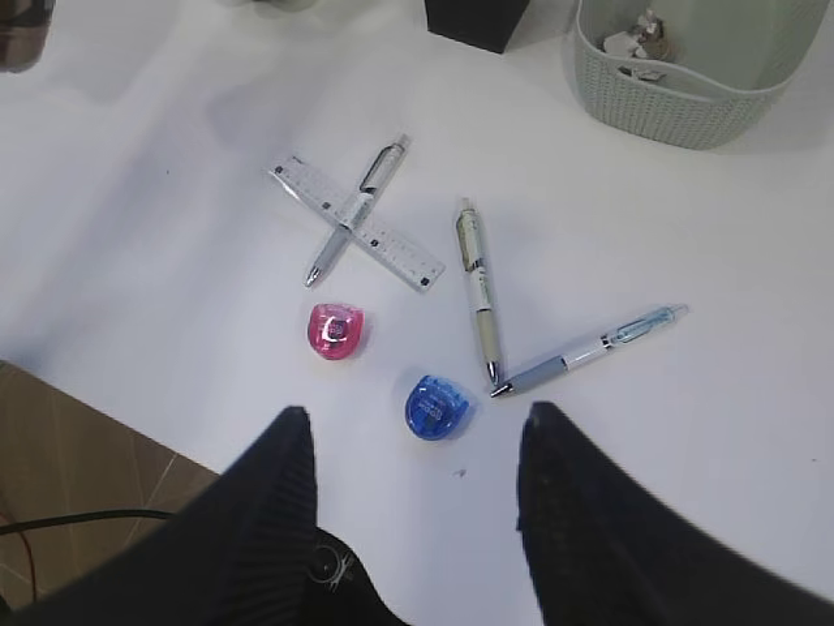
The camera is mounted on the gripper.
the pink sharpener at pixel (334,331) left-right offset relative to the gripper - left: 0.052 m
L/R offset from the fingertips to the ruler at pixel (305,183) - left: 0.079 m
L/R offset from the fingertips to the blue pencil sharpener at pixel (435,407) - right: 0.019 m
forward end effector travel left to the ruler - 0.406 m
fingertip approach offset of the blue pencil sharpener at pixel (435,407) - 0.260 m
the pink sharpener at pixel (334,331) approach depth from the fingertips - 0.308 m
